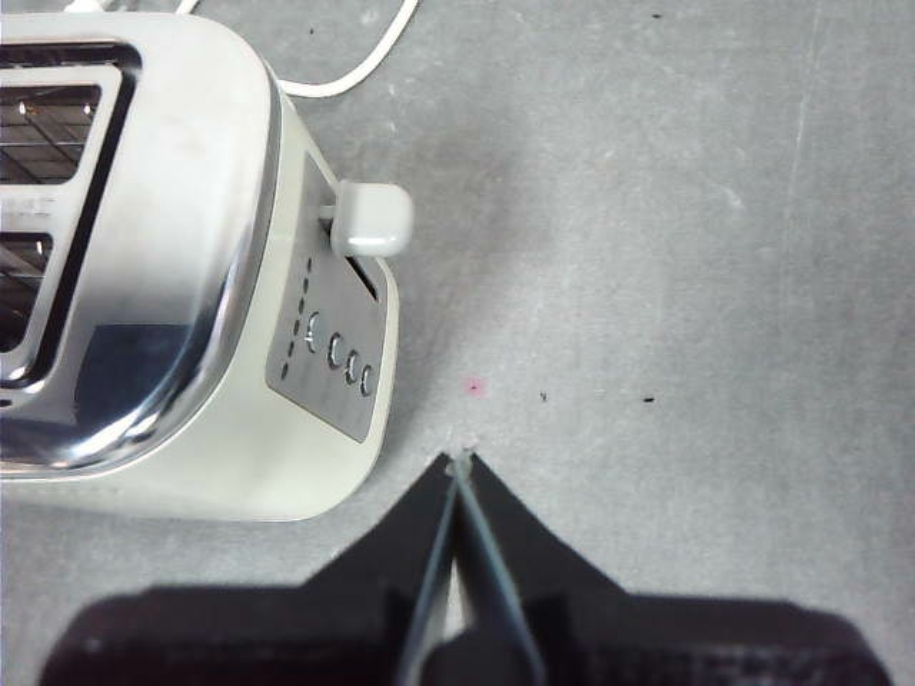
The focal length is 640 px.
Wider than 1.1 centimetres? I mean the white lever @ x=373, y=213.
Yes.
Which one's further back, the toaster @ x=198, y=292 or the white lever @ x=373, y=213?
The white lever, I'd say.
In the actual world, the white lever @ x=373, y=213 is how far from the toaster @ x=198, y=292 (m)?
approx 0.074 metres
